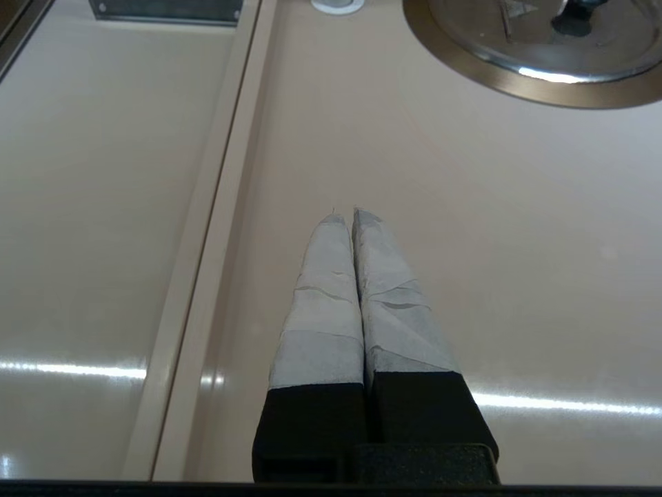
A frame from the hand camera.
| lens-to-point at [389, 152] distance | 0.381 m |
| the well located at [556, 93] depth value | 0.424 m |
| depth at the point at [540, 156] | 0.382 m |
